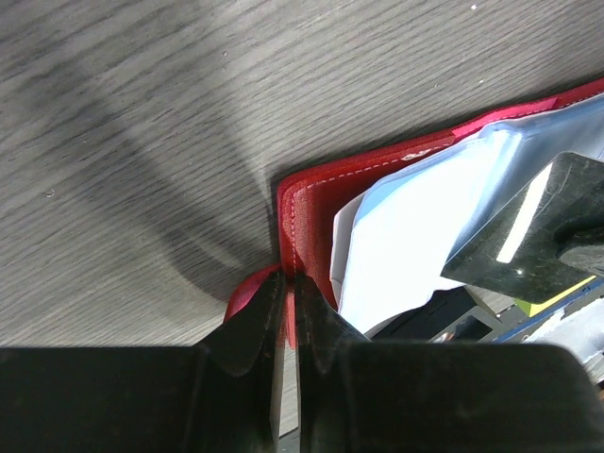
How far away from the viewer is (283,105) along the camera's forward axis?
0.101 metres

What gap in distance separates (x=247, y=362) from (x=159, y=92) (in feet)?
0.191

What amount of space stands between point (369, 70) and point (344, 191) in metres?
0.037

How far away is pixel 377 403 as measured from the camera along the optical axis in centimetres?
3.3

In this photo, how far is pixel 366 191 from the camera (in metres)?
0.125

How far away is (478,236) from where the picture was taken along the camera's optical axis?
0.168 meters

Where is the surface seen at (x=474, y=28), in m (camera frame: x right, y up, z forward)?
(0.046, 0.053, 0.109)

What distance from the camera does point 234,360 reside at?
2.75 inches

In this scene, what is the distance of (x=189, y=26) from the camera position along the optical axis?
3.12 inches

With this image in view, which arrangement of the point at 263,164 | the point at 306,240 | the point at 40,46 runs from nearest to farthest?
the point at 40,46 < the point at 263,164 < the point at 306,240

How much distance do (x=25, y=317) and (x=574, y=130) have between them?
0.193 metres

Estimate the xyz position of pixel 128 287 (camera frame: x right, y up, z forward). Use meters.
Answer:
(-0.052, -0.018, 0.122)

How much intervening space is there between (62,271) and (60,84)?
53mm

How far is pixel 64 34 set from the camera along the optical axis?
0.071 m

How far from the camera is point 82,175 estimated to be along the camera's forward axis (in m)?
0.091

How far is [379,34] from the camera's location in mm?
98

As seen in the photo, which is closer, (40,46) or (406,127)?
(40,46)

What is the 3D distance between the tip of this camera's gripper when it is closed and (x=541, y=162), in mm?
105

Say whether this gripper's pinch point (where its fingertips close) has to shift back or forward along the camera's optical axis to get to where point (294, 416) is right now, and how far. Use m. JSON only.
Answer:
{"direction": "forward", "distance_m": 0.124}

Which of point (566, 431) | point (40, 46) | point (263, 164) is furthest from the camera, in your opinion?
point (263, 164)

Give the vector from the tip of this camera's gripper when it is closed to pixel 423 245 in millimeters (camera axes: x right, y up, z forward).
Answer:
(53, 11, 11)

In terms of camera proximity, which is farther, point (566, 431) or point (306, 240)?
point (306, 240)

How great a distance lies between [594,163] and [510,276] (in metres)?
0.065

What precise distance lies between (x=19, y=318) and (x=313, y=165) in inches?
3.71

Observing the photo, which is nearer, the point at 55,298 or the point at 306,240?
the point at 55,298

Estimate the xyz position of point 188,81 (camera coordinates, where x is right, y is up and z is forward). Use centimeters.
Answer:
(-2.4, 3.1, 8.7)

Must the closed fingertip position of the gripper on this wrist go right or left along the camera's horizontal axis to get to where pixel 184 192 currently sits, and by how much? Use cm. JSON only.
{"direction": "left", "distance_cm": 2.5}
